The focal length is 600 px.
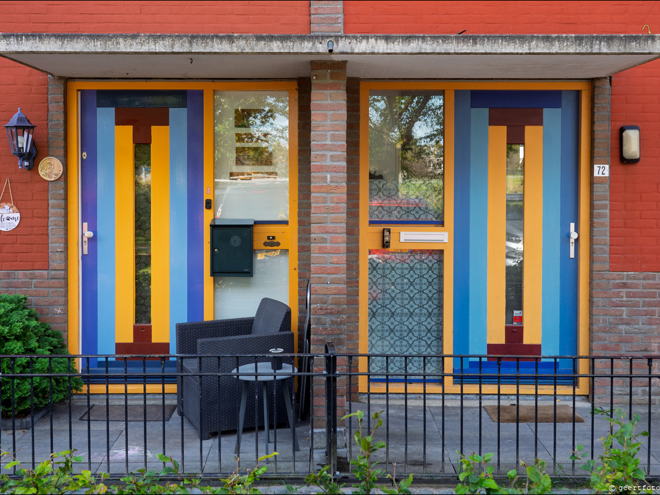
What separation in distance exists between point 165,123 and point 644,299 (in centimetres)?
466

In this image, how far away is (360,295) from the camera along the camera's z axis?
556 centimetres

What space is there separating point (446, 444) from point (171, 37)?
366cm

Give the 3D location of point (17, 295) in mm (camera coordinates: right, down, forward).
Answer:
(-2763, 423, 5343)

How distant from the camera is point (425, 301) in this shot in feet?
18.4

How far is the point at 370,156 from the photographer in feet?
18.2

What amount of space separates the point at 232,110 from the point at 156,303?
193 centimetres

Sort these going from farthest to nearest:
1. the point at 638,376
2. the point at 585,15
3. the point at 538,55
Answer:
the point at 585,15
the point at 538,55
the point at 638,376

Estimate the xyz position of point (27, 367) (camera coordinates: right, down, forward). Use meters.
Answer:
(-2.40, 0.95, 4.79)

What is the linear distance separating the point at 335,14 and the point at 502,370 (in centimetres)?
361

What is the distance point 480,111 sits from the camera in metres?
5.48

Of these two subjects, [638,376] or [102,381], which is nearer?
[638,376]

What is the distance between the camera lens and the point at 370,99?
5521 mm

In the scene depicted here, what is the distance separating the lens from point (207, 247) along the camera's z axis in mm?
5539

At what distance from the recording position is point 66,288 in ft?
18.2

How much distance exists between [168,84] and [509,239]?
344 centimetres

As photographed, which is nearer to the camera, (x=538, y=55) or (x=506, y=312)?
(x=538, y=55)

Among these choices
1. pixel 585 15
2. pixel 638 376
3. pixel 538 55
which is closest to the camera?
pixel 638 376

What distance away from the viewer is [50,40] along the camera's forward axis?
4526 millimetres

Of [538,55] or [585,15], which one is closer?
[538,55]

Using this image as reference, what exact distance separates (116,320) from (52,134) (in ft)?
5.86

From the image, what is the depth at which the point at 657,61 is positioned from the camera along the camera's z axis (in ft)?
17.6

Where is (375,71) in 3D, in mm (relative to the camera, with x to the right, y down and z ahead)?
(391, -1501, 5103)
